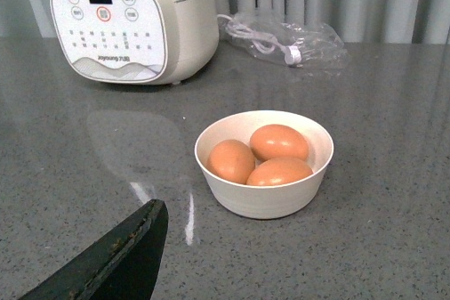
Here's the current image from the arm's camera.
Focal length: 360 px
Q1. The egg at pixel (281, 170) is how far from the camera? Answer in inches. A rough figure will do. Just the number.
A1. 11

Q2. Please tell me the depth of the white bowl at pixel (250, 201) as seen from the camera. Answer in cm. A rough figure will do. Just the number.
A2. 27

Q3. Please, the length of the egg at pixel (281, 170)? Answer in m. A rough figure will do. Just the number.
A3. 0.05

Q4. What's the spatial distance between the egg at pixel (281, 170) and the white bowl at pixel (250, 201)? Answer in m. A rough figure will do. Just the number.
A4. 0.03

